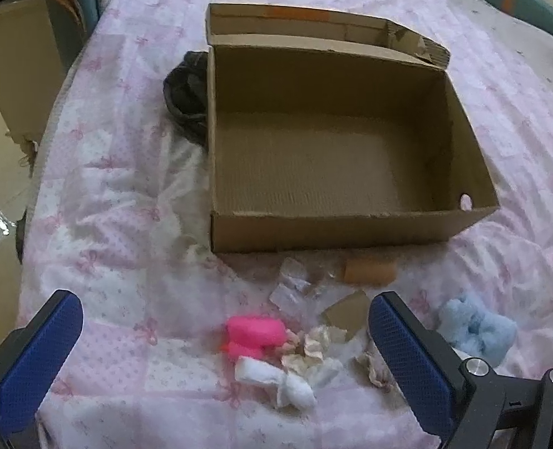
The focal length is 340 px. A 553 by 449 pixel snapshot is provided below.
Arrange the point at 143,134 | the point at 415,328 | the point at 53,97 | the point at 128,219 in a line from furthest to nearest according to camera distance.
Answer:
1. the point at 53,97
2. the point at 143,134
3. the point at 128,219
4. the point at 415,328

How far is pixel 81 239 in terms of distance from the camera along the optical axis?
30.2 centimetres

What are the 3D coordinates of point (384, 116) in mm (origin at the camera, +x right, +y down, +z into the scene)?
(147, -138, 424)

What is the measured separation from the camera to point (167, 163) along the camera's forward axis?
37.2 centimetres

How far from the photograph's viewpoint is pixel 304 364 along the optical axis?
0.786 ft

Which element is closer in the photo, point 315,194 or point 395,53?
point 315,194

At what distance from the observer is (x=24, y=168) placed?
906 millimetres

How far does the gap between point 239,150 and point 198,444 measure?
11.57 inches

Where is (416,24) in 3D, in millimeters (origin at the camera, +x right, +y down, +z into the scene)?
(377, -489, 714)

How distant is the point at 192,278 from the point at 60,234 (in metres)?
0.158

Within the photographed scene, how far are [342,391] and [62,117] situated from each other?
46.6 cm

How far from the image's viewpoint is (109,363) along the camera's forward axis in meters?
0.232

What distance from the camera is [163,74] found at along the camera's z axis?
1.509 feet

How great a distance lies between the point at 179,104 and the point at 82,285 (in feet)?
0.804

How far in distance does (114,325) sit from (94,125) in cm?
26.2

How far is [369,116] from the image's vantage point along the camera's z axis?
1.380 ft

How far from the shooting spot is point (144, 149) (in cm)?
37.6

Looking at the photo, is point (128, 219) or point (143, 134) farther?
point (143, 134)

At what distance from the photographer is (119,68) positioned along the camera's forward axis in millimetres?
408

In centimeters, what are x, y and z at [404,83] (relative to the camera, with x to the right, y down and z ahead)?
(15.9, -16.2, 36.6)

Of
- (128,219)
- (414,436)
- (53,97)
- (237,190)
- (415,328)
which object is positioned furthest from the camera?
(53,97)

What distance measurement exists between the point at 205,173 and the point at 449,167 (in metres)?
0.284

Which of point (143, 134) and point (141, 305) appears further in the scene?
point (143, 134)
